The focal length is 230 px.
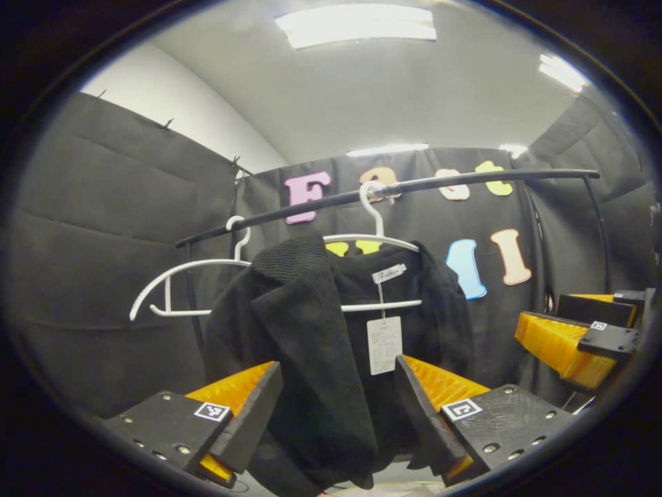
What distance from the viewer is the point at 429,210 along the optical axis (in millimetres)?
985

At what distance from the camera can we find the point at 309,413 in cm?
16.0

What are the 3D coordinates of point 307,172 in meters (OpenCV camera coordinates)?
(-0.144, -0.527, 1.281)

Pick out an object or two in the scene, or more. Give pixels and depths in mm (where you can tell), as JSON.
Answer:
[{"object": "empty white hanger", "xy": [185, 290]}, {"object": "hamper", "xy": [378, 489]}, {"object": "black jacket", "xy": [302, 359], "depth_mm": 174}, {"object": "white paper tag", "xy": [383, 344], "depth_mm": 273}, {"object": "black rail", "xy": [418, 184], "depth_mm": 294}]

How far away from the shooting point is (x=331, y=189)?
122.1 cm

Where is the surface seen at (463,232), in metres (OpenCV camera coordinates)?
(0.604, -0.082, 0.882)

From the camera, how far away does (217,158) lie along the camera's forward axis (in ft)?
3.934

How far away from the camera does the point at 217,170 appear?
1.189 metres

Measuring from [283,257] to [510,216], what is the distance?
3.494 ft

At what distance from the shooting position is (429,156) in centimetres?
107.3

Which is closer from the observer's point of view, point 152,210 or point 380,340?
point 380,340

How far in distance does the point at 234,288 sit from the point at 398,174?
1.146 metres

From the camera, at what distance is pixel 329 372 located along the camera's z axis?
0.166 metres

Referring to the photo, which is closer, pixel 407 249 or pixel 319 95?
pixel 407 249

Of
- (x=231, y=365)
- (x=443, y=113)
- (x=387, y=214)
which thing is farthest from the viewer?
(x=443, y=113)

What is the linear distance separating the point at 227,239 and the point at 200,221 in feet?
0.720

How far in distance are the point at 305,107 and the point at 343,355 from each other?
9.077 feet

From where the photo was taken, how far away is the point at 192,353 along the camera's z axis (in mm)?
751
